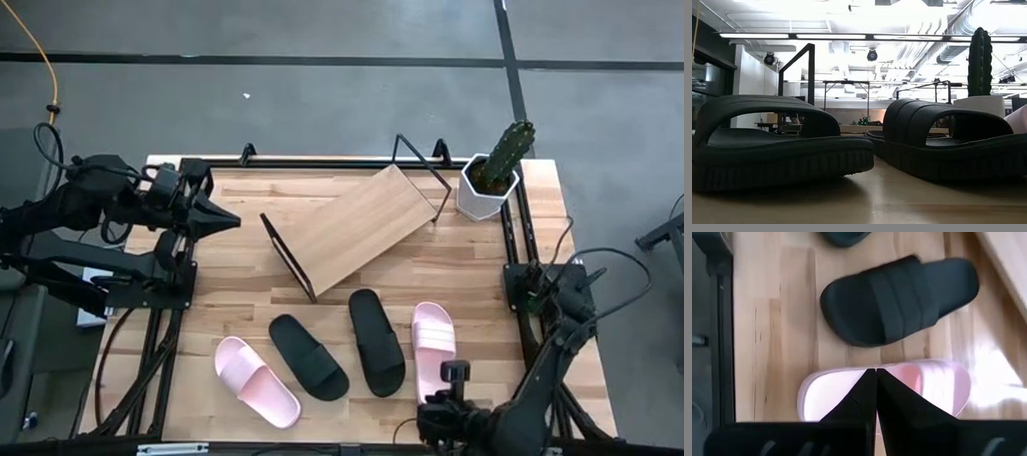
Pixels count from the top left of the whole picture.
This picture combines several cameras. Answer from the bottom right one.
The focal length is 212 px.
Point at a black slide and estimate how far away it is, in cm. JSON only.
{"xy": [899, 298], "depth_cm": 25.6}
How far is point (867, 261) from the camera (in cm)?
30.0
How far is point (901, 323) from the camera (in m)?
0.266
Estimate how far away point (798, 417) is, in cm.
25.4
